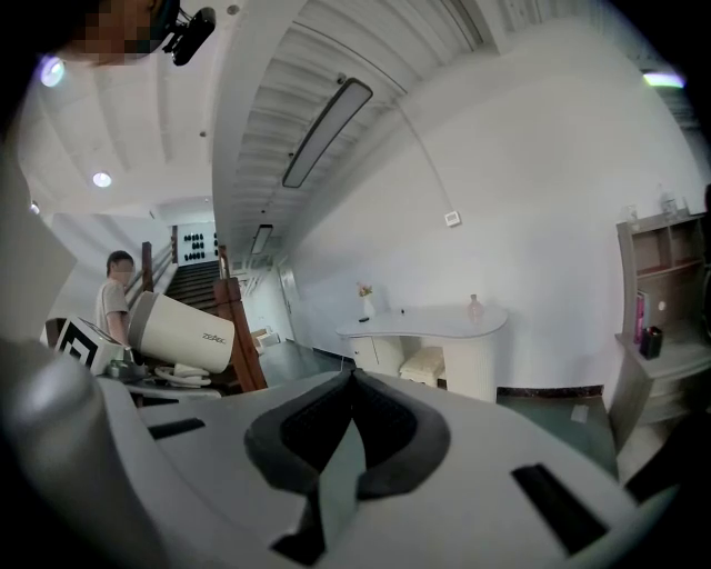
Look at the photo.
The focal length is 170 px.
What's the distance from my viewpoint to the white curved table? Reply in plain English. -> Measured from the camera, the white curved table is 0.83 m away.
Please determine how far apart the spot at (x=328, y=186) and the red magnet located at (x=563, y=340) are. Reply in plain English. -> I'd need a view that shows the red magnet, and this one doesn't.
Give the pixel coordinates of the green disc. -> I don't see the green disc anywhere in the frame.
